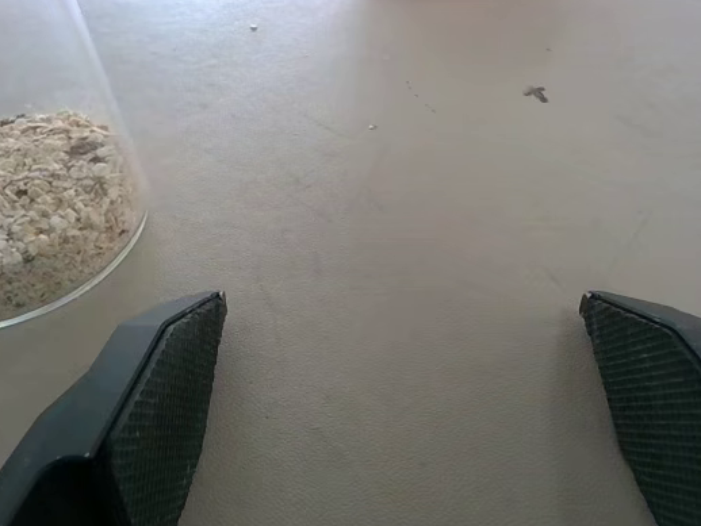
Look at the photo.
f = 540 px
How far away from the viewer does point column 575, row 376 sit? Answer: About 10.1 cm
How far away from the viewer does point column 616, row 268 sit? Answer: About 11.8 cm
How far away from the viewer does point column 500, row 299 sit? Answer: About 11.3 cm
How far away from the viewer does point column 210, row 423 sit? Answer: About 9.6 cm
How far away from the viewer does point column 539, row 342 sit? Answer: About 10.6 cm
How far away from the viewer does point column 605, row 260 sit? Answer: About 11.9 cm
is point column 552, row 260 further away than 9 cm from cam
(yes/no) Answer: Yes
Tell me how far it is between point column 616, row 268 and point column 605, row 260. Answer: About 0.3 cm
